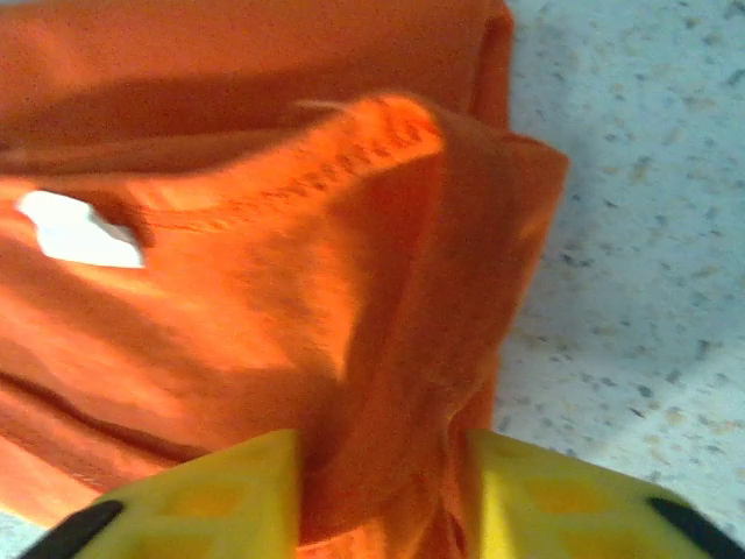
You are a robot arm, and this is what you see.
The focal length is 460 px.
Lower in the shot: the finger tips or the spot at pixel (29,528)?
The spot at pixel (29,528)

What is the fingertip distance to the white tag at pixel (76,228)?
Approx. 8.2 cm

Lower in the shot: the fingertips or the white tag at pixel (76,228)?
The fingertips

